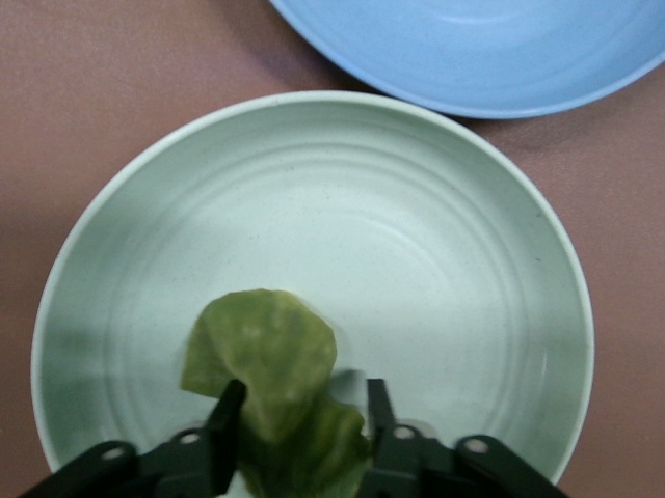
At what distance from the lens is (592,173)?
0.168 metres

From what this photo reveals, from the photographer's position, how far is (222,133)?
0.436 feet

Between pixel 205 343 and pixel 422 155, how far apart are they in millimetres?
105

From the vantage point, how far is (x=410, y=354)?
16.1cm

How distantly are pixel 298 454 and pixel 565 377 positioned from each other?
10.4 centimetres

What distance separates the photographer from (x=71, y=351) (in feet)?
0.453

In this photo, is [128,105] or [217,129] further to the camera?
[128,105]

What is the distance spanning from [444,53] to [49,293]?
158 millimetres

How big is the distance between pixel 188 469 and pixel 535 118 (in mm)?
171

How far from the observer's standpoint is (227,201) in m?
0.148

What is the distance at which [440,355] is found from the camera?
16.1cm

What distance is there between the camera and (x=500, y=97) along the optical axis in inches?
5.44

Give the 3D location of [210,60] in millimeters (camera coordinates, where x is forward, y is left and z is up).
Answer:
(151, 47, 72)

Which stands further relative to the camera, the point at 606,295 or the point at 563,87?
the point at 606,295

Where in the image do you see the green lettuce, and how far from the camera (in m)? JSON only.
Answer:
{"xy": [265, 352], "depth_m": 0.141}

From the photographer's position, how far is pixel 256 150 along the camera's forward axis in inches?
5.59

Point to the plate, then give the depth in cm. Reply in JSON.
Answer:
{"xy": [436, 250], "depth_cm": 15.5}

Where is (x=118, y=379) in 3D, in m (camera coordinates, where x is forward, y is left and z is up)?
(0.150, 0.081, -0.049)

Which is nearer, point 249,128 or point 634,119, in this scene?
point 249,128
